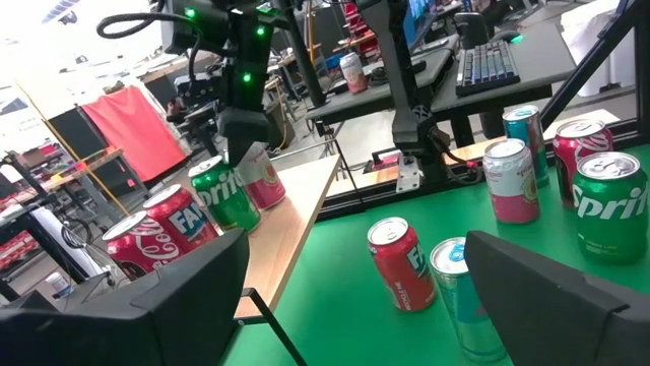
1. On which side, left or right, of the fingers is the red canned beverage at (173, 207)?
Left.
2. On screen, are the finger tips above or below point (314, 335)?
Above.
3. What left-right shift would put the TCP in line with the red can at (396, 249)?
Right: 7.4 cm.
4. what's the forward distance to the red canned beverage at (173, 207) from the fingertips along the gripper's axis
Around 29.3 cm.
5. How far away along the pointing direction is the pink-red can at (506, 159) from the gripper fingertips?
Around 35.8 cm.
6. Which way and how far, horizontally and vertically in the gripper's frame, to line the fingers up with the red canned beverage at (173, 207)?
Left: 21.2 cm; down: 11.7 cm.
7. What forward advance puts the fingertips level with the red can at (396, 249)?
Around 25.8 cm.
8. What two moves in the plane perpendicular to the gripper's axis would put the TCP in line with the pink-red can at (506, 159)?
Right: 24.4 cm; down: 6.8 cm.
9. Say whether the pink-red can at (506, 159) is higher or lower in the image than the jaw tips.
Higher.
